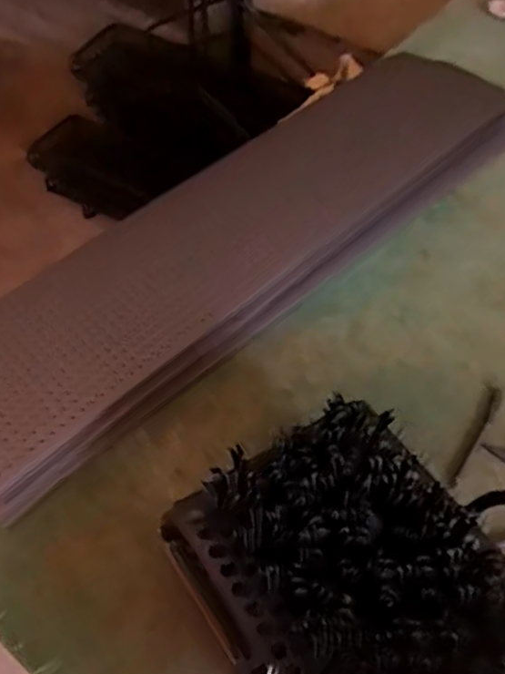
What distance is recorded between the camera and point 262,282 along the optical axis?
0.557 metres

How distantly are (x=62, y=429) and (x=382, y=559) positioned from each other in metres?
0.235

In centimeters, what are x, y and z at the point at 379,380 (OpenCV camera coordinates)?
(9.9, 3.4, 54.7)

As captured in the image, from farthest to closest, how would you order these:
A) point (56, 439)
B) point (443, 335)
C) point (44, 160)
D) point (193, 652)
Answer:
point (44, 160)
point (443, 335)
point (56, 439)
point (193, 652)

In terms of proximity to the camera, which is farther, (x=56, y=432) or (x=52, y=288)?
(x=52, y=288)

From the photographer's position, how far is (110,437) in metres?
0.495

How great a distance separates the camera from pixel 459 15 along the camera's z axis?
0.910m

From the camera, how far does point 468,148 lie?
0.693m

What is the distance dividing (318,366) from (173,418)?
0.123m

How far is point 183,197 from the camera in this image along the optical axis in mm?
608

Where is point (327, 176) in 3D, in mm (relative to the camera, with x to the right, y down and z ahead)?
(68, -148, 641)

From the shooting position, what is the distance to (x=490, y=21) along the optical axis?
901 millimetres

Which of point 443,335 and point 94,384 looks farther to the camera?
point 443,335

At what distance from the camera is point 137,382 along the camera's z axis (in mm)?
497

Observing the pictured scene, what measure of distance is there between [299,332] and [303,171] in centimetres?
16.4

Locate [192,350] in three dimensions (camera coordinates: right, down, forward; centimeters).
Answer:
(-4.6, 1.0, 52.1)

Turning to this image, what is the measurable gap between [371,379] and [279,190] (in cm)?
19.7

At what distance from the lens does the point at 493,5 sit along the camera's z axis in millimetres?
895

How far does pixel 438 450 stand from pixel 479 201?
0.276 metres

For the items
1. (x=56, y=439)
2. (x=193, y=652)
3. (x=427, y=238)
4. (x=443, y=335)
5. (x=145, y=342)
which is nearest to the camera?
(x=193, y=652)

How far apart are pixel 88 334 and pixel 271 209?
213 millimetres

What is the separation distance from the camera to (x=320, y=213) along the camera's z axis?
619 millimetres

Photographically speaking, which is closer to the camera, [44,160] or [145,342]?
[145,342]
